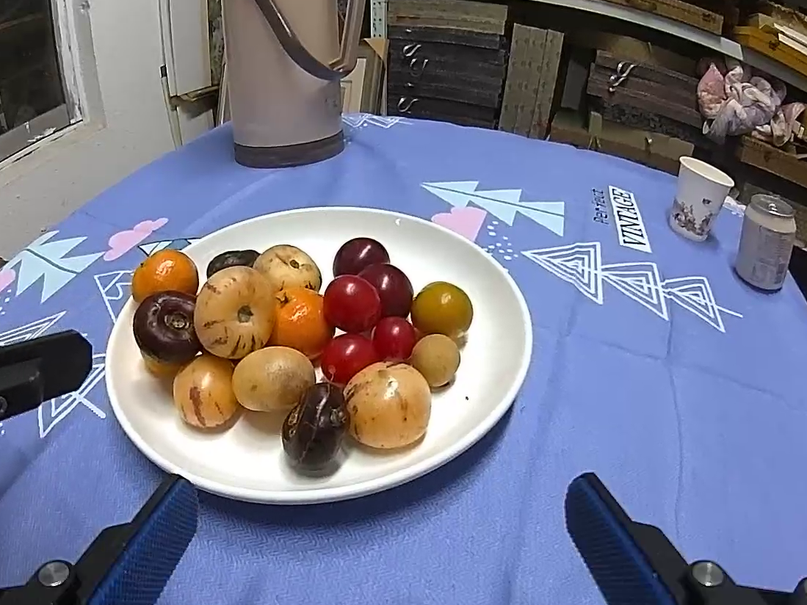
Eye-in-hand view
Which edge of the image, right or left, should be trimmed inward to remove the paper cup while keeping the red tomato at pixel (352, 299)?

right

Measuring each object's horizontal distance from the right edge of the image, which is closer, the paper cup or the red tomato at pixel (352, 299)?

the paper cup

Would a student be correct in claiming the camera is closer to the paper cup than to the red tomato at pixel (352, 299)?

no

First claim: the paper cup is not nearer the camera than the red tomato at pixel (352, 299). Second claim: the red tomato at pixel (352, 299) is not nearer the camera than the paper cup. Which is accurate, the first claim or the second claim?

the first claim

If this picture were rotated 90 degrees counterclockwise, which of the red tomato at pixel (352, 299) or the paper cup would be further left?

the paper cup

